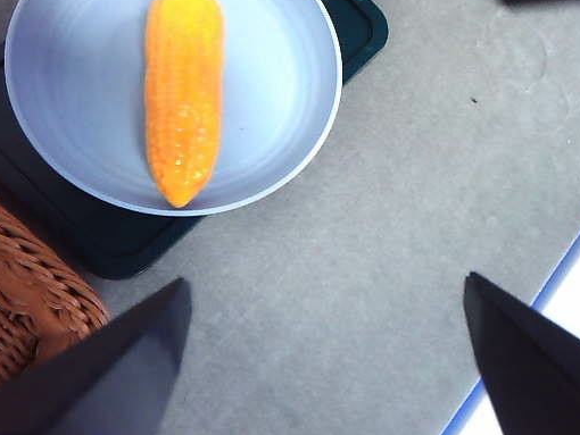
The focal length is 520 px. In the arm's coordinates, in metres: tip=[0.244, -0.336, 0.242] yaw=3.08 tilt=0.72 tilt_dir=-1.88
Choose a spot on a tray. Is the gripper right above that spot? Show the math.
Tray: pixel (356, 11)
Going straight down, the gripper lands at: (259, 324)
Gap right in the picture ~ 0.064 m
Gap up in the picture ~ 0.227 m
Picture right, in the arm's axes = (cos(yaw), sin(yaw)) = (cos(3.08), sin(3.08)) = (-0.998, 0.062)
Picture up, in the arm's axes = (-sin(yaw), cos(yaw)) = (-0.062, -0.998)
Move = gap right * picture right + gap up * picture up = 0.064 * (-0.998, 0.062) + 0.227 * (-0.062, -0.998) = (-0.078, -0.223) m
New position = tip + move = (0.244, -0.336) + (-0.078, -0.223) = (0.166, -0.559) m
Length of the move = sqrt((-0.078)**2 + (-0.223)**2) = 0.236 m
Lined up (within 0.02 m)? 0.236 >= 0.02, so no
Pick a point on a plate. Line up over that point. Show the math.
Plate: pixel (275, 40)
Going straight down, the gripper lands at: (259, 324)
Gap right in the picture ~ 0.002 m
Gap up in the picture ~ 0.192 m
Picture right, in the arm's axes = (cos(yaw), sin(yaw)) = (cos(3.08), sin(3.08)) = (-0.998, 0.062)
Picture up, in the arm's axes = (-sin(yaw), cos(yaw)) = (-0.062, -0.998)
Move = gap right * picture right + gap up * picture up = 0.002 * (-0.998, 0.062) + 0.192 * (-0.062, -0.998) = (-0.014, -0.191) m
New position = tip + move = (0.244, -0.336) + (-0.014, -0.191) = (0.230, -0.527) m
Length of the move = sqrt((-0.014)**2 + (-0.191)**2) = 0.192 m
Lined up before moving (within 0.02 m)? 0.192 >= 0.02, so no
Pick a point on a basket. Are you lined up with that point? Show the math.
Basket: pixel (7, 291)
Going straight down, the gripper lands at: (259, 324)
Gap right in the picture ~ -0.132 m
Gap up in the picture ~ 0.015 m
Picture right, in the arm's axes = (cos(yaw), sin(yaw)) = (cos(3.08), sin(3.08)) = (-0.998, 0.062)
Picture up, in the arm's axes = (-sin(yaw), cos(yaw)) = (-0.062, -0.998)
Move = gap right * picture right + gap up * picture up = -0.132 * (-0.998, 0.062) + 0.015 * (-0.062, -0.998) = (0.131, -0.023) m
New position = tip + move = (0.244, -0.336) + (0.131, -0.023) = (0.375, -0.359) m
Length of the move = sqrt(0.131**2 + (-0.023)**2) = 0.133 m
Lined up (within 0.02 m)? 0.133 >= 0.02, so no
